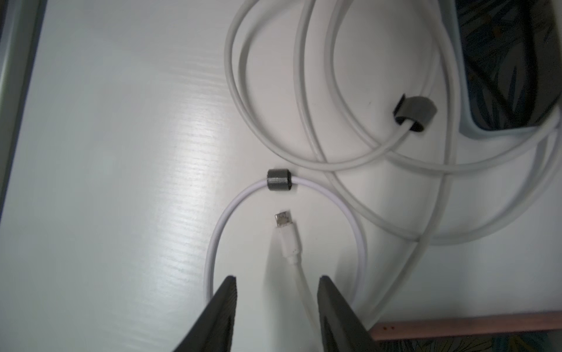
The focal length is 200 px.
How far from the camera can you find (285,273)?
0.409 ft

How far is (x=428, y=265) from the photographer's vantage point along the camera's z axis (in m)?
0.122

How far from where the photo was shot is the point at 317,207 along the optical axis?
0.125 meters

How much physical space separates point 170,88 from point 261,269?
126 mm

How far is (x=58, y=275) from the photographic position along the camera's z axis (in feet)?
0.431

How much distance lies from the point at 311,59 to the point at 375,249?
0.120 metres

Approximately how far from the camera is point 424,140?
12.4 centimetres

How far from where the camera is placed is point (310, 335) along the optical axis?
0.403ft

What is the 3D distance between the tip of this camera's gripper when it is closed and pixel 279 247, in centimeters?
3.1

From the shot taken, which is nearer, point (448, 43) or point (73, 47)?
point (448, 43)

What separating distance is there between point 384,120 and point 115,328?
215 millimetres

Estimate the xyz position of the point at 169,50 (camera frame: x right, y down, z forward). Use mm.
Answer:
(-72, -76, 133)

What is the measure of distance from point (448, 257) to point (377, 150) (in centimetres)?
7.6

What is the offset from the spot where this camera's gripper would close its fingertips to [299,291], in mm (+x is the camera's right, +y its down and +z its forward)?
(14, 19, 29)

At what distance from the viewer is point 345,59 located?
0.128 metres

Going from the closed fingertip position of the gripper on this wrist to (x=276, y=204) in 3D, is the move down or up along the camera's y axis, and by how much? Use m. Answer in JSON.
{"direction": "up", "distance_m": 0.032}

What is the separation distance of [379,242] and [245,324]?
97 millimetres

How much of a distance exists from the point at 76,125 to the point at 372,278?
8.52 inches

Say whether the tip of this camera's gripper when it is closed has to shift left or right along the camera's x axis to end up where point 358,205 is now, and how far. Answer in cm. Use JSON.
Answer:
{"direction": "right", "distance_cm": 5.0}

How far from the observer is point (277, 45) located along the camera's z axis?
130 mm

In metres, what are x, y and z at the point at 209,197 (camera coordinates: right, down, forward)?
(-0.043, 0.015, 0.128)

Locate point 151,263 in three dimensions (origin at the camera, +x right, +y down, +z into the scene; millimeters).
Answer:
(-81, 55, 129)

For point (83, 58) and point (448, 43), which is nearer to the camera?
point (448, 43)

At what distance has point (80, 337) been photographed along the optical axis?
129 mm
